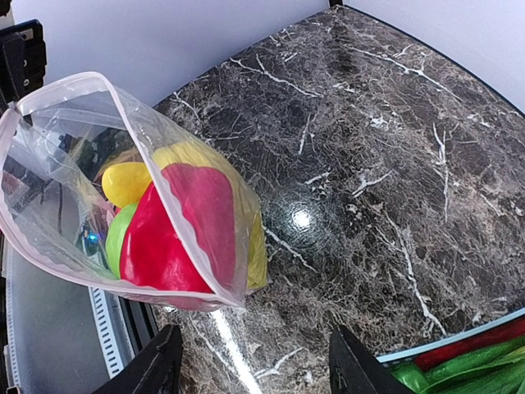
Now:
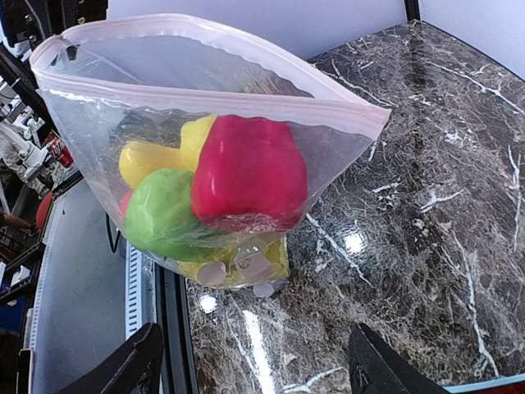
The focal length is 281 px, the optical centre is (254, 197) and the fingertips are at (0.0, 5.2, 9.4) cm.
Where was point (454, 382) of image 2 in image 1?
[406, 344]
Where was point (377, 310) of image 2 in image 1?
[325, 292]
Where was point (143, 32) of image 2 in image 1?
[75, 92]
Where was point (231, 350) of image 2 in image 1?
[201, 348]
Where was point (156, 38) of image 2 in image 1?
[87, 95]
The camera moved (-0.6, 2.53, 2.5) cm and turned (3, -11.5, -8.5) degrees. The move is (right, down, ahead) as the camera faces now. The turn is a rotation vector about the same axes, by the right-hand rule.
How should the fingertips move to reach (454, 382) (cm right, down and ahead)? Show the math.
Match in image 1: (406, 344)
Lens distortion: too large to triangulate
Estimated depth ≈ 19.1 cm
Right of the camera ≈ 20.2 cm
Down from the camera ≈ 18.7 cm
Offset = (right, down, depth) - fingertips = (20.2, 18.7, 19.1) - (0.0, 5.2, 9.4) = (20.2, 13.5, 9.7) cm
Is that point where the fingertips would close? no
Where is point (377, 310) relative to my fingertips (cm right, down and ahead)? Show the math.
Match in image 1: (325, 292)
Lens distortion: too large to triangulate
Estimated depth ≈ 27.3 cm
Right of the camera ≈ 13.5 cm
Down from the camera ≈ 12.5 cm
Offset = (right, down, depth) - fingertips = (13.5, 12.5, 27.3) - (0.0, 5.2, 9.4) = (13.5, 7.3, 17.9) cm
Is that point where the fingertips would close? no
